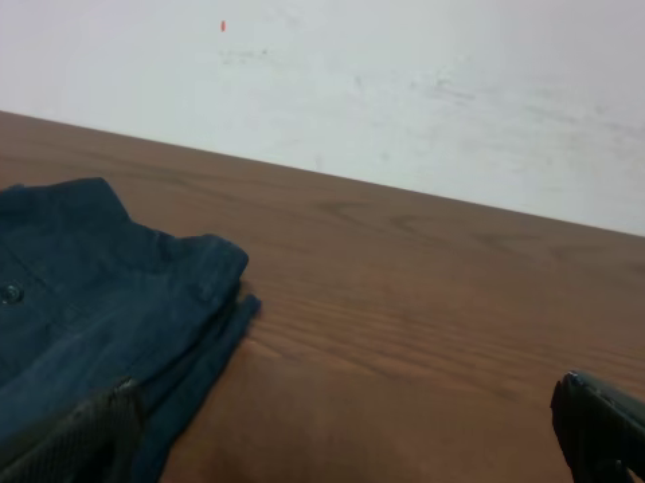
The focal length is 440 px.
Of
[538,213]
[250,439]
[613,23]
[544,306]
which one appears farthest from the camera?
[538,213]

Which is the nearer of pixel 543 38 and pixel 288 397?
pixel 288 397

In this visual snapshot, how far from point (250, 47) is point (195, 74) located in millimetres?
84

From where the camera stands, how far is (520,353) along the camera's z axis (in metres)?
0.360

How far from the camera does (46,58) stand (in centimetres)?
59.4

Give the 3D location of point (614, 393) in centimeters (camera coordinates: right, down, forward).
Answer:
(5.3, 2.8, 7.6)

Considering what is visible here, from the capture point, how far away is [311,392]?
0.299m

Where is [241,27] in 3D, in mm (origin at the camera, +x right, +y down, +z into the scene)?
(-99, -263, 541)

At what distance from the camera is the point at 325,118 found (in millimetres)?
583

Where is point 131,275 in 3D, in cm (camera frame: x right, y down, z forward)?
(-14.5, 2.6, 34.0)

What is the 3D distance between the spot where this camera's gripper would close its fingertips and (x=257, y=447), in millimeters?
192

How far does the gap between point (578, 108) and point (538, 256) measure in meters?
0.203

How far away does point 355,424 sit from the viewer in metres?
0.282

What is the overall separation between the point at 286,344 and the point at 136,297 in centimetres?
11.1

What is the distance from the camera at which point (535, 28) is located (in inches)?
19.63

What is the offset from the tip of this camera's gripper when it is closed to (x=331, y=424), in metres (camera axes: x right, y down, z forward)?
(0.001, 0.084, 0.185)

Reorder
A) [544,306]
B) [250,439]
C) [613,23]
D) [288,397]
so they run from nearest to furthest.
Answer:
[250,439] → [288,397] → [544,306] → [613,23]

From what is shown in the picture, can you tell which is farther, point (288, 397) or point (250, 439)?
point (288, 397)

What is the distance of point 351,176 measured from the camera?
0.619 meters

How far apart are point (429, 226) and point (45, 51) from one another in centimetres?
54.7

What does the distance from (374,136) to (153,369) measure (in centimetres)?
42.9

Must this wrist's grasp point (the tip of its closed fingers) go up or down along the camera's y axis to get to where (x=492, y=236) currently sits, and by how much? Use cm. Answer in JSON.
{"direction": "up", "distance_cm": 4.0}

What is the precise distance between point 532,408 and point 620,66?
0.440 m

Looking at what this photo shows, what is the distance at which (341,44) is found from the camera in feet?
1.757

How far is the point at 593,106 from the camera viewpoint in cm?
53.0

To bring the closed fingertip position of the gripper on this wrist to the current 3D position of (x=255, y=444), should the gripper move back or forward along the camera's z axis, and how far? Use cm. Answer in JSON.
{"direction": "forward", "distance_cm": 16.7}
